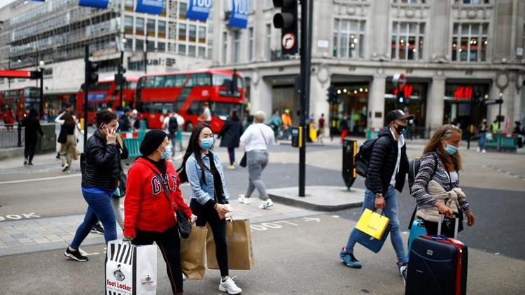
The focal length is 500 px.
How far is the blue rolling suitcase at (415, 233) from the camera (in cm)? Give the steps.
Edges: (421, 219), (408, 252)
Physical span ≈ 36.0 cm
Apparent span = √((421 - 408)² + (252 - 219)²) = 35 px
Depth = focal length · physical span / apparent span = 500 · 36.0 / 35 = 514.3 cm
